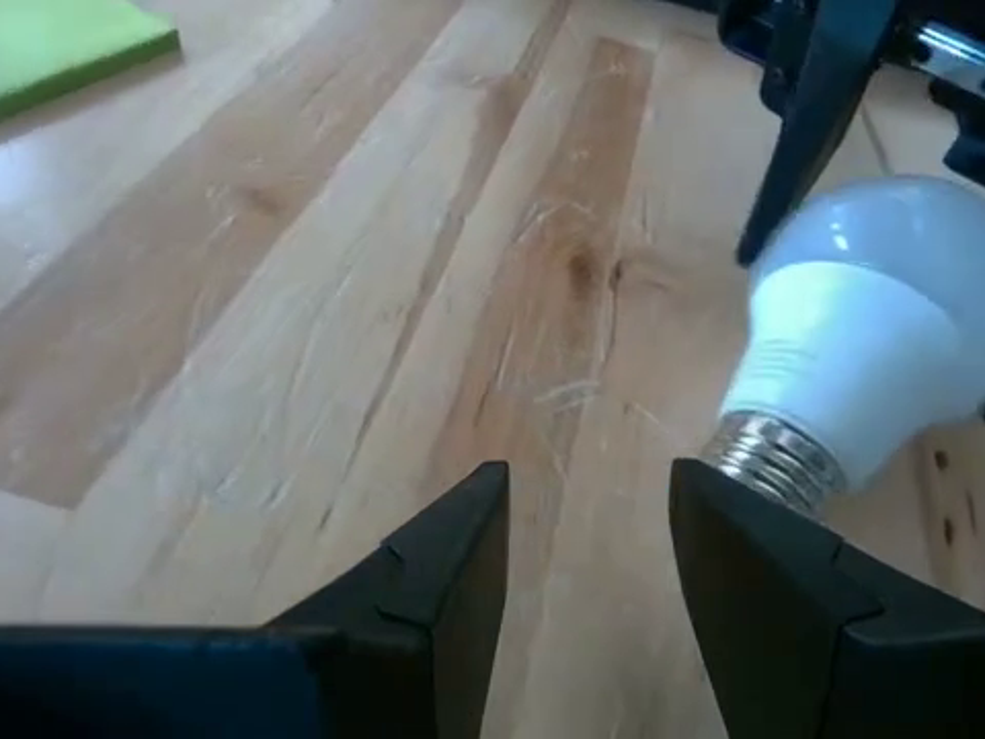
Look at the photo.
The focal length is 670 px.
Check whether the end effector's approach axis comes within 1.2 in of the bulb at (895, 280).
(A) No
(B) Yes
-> A
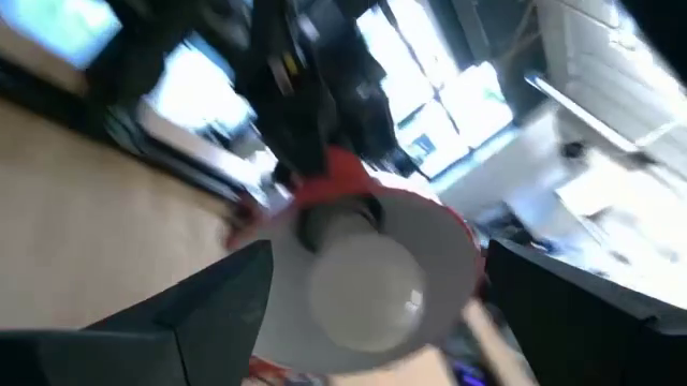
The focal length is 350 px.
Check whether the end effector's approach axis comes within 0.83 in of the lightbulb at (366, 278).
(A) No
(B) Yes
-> A
